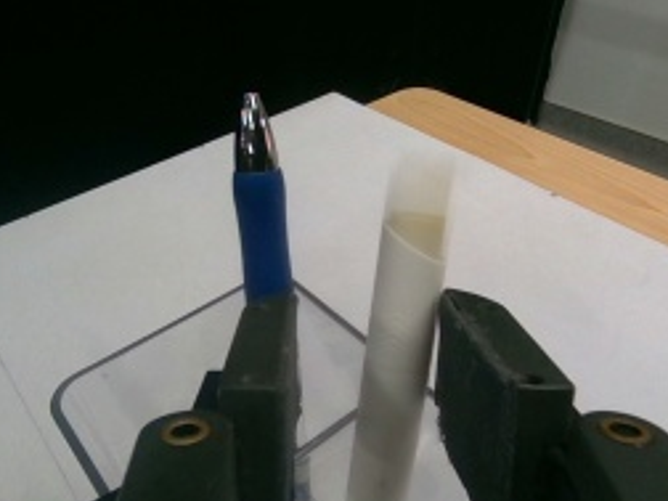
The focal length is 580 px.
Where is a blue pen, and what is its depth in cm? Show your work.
Location: (258, 178)
Edge pixels: (234, 198), (284, 194)
Size in the image = sqrt((284 - 234)**2 + (198 - 194)**2) = 50 px
Real size ~ 1.1 cm
Depth = focal length * real size / size in the image = 580 * 1.1 / 50 = 12.8 cm
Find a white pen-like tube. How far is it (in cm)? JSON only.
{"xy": [393, 449], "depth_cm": 9.6}
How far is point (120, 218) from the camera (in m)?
0.343
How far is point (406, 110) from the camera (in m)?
0.475
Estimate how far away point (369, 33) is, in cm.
119.7
